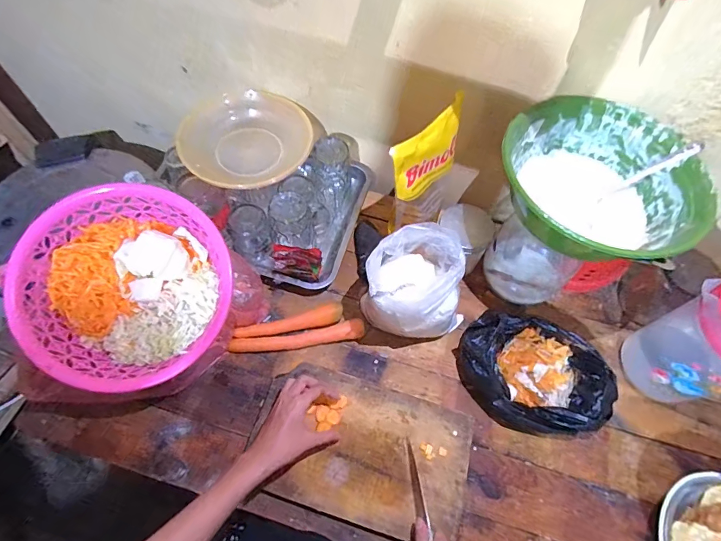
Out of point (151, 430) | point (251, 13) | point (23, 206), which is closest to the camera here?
point (151, 430)

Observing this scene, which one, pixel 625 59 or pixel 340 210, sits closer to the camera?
pixel 625 59

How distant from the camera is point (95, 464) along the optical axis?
117.4 centimetres

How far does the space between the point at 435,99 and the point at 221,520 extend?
0.645m

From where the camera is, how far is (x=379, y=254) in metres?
0.564

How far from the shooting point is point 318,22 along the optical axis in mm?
605

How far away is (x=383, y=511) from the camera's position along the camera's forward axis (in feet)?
1.746

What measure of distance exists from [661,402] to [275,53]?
2.764 ft

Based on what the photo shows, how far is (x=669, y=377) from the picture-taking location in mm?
570

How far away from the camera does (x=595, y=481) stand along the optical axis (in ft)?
1.898

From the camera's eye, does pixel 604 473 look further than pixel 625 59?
Yes

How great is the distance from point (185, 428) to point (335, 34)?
2.045 ft

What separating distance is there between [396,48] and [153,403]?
24.89 inches

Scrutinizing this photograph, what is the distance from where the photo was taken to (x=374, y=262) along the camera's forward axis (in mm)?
554

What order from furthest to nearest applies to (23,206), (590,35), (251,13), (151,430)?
(23,206) > (251,13) > (151,430) > (590,35)

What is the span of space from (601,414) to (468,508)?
0.760ft

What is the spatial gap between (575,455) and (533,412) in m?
0.097

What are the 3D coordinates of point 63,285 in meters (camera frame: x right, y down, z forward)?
(-0.401, 0.020, 0.545)

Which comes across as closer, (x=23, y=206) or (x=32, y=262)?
(x=32, y=262)

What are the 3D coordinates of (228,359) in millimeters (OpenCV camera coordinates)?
(-205, 138, 630)

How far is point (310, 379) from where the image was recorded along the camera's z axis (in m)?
0.563

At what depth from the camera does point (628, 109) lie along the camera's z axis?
21.42 inches

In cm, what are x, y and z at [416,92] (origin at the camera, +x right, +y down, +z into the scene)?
(9.1, -28.7, 65.2)
